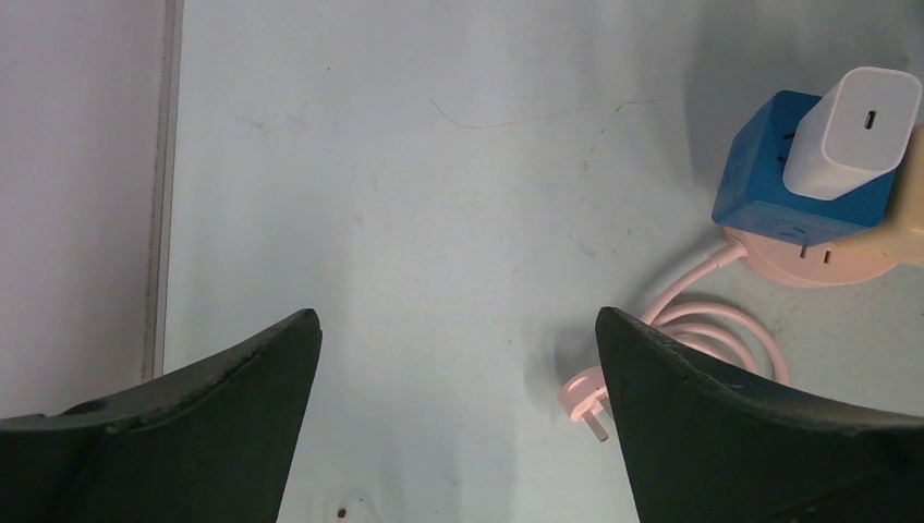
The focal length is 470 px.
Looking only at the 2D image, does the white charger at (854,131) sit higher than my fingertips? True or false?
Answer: True.
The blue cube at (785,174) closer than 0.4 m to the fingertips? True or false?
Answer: True.
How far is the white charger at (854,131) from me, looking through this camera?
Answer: 0.184 m.
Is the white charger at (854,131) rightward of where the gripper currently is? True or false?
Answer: True.
